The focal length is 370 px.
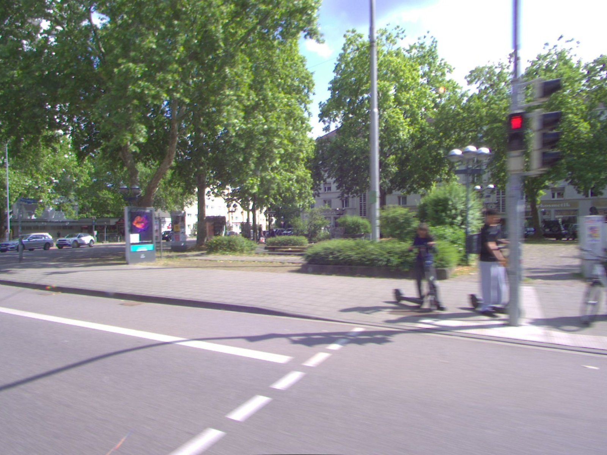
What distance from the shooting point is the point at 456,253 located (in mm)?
11174

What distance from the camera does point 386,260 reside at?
11.0 m

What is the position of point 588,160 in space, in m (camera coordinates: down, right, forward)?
(-5.18, 23.10, 30.59)

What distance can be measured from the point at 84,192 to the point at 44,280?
6208 cm

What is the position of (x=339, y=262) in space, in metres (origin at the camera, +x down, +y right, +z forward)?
(1.07, 1.13, 11.74)

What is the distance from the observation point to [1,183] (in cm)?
4011

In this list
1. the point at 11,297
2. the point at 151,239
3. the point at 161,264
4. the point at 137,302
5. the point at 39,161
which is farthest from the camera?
the point at 39,161

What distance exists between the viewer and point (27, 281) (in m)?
11.6

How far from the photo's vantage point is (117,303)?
855 cm

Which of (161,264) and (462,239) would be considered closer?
(462,239)

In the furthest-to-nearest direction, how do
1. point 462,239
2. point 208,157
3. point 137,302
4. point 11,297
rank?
point 208,157
point 462,239
point 11,297
point 137,302

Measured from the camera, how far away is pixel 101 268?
578 inches

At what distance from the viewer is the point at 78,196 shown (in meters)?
59.0

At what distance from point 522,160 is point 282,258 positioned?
43.4ft

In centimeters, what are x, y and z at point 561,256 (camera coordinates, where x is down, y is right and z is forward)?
(117, 1078, 1571)

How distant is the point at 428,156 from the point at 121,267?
32.1 metres

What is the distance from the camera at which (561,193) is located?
188 feet

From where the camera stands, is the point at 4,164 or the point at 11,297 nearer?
the point at 11,297

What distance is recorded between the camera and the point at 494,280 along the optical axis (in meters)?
6.42

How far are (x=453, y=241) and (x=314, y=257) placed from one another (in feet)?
15.9

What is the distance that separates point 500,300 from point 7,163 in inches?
2232

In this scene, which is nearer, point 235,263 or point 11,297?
point 11,297

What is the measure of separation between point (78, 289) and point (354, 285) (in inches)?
299
